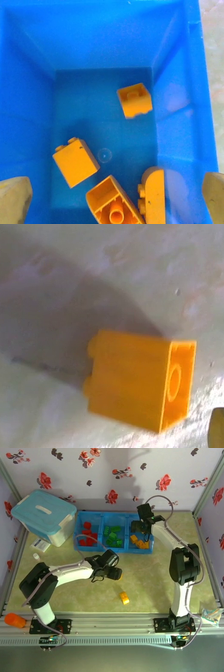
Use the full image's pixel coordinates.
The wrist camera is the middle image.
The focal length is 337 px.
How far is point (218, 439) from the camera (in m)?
0.087
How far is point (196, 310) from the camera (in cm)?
14.6
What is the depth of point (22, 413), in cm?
13.3
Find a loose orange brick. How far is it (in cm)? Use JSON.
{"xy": [140, 380], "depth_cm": 11.4}
